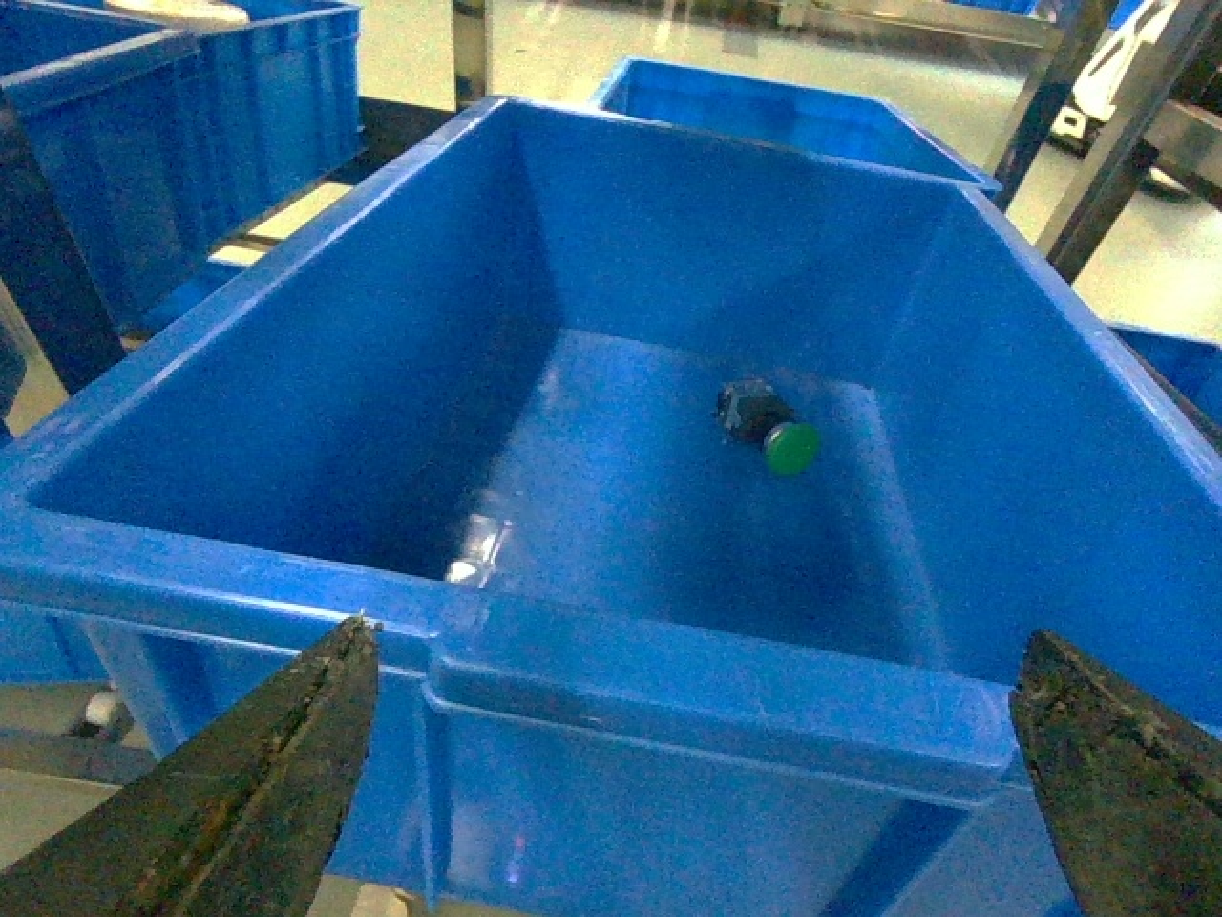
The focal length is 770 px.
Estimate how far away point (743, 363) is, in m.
0.634
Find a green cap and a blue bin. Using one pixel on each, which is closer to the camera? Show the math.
Green cap: at (791, 444), depth ~ 50.1 cm
Blue bin: at (694, 682), depth ~ 15.6 cm
Depths: 15.6 < 50.1
Closer: blue bin
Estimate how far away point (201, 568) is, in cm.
16.2
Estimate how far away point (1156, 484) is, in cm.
27.9
